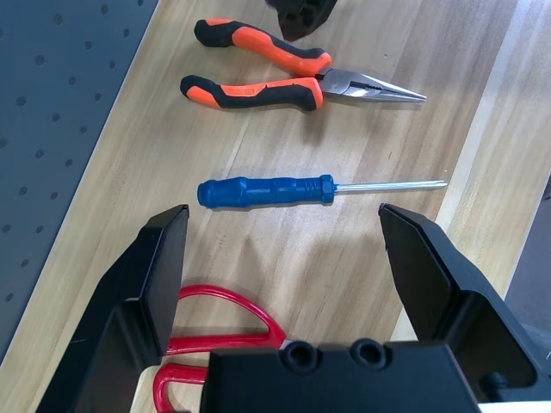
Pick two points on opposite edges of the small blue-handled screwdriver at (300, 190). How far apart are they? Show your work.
Physical size ≈ 15.9 cm
Edges: (197, 195), (446, 183)
Apparent size = √((446 - 197)² + (195 - 183)²) = 249 px
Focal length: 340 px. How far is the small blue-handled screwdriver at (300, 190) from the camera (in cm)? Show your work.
Distance from the camera = focal length × physical size / apparent size = 340 × 15.9 / 249 = 21.7 cm
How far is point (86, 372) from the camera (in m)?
0.06
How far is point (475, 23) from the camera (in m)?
0.21
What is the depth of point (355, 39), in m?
0.23
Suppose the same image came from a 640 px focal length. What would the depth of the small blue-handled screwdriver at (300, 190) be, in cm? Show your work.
Distance from the camera = focal length × physical size / apparent size = 640 × 15.9 / 249 = 40.9 cm
